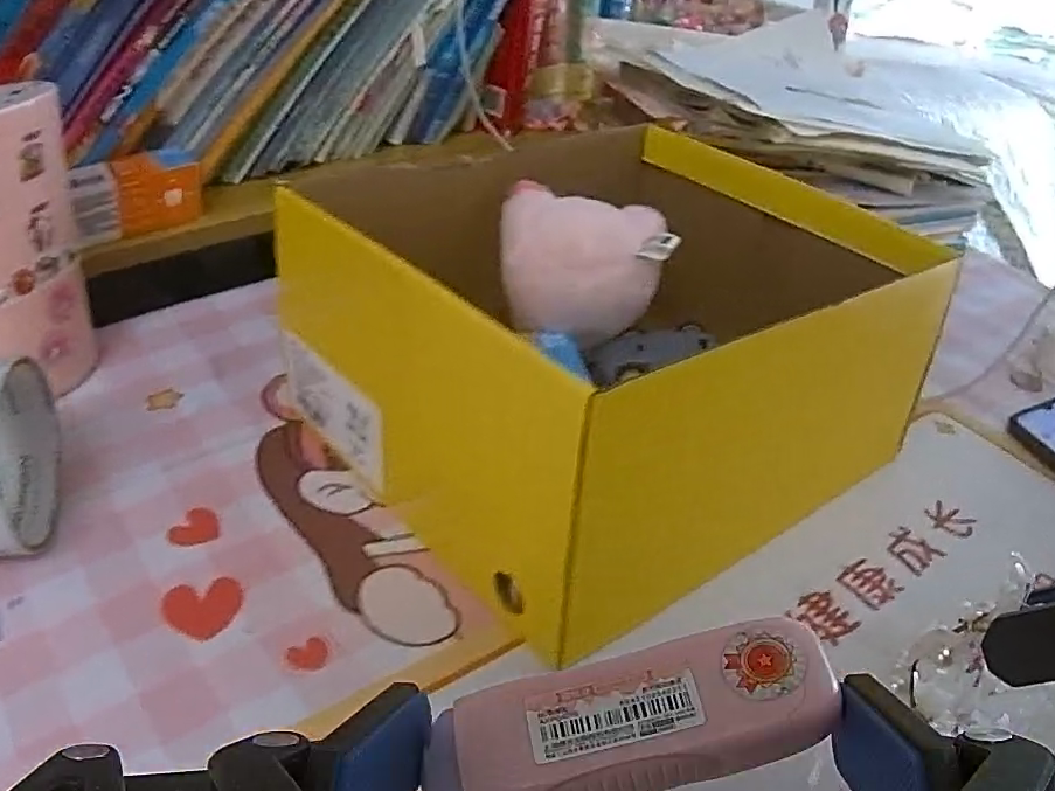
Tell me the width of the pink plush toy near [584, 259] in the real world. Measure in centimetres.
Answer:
About 7.6 centimetres, judging by the image.
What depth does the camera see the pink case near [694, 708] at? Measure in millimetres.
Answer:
It's roughly 137 millimetres from the lens.
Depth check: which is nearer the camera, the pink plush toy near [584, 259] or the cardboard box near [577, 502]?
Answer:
It looks like the cardboard box is nearer.
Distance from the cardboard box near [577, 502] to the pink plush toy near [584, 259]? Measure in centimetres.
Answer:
Just about 17.4 centimetres.
